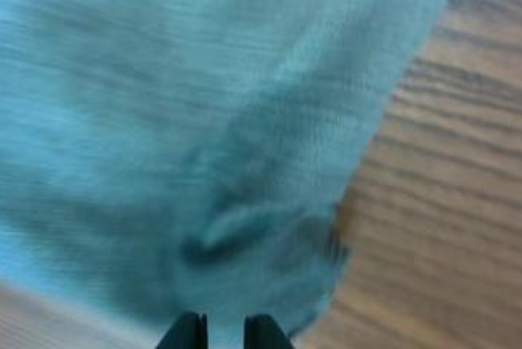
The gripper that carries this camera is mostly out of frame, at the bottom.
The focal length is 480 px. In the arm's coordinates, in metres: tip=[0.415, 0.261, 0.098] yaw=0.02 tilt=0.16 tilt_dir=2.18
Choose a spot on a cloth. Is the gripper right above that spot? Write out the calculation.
Cloth: pixel (79, 82)
Where the gripper would land: (246, 178)
Gap right in the image ≈ -0.069 m
Gap up in the image ≈ 0.037 m
Image right, in the arm's axes = (cos(yaw), sin(yaw)) = (cos(0.02), sin(0.02)) = (1.000, 0.020)
Image up, in the arm's axes = (-sin(yaw), cos(yaw)) = (-0.020, 1.000)
Move = gap right × image right + gap up × image up = -0.069 × (1.000, 0.020) + 0.037 × (-0.020, 1.000) = (-0.070, 0.036) m
New position = tip + move = (0.415, 0.261) + (-0.070, 0.036) = (0.345, 0.297) m
Distance to move = √((-0.070)² + 0.036²) = 0.079 m
Lined up (within 0.02 m)? 0.079 ≥ 0.02, so no
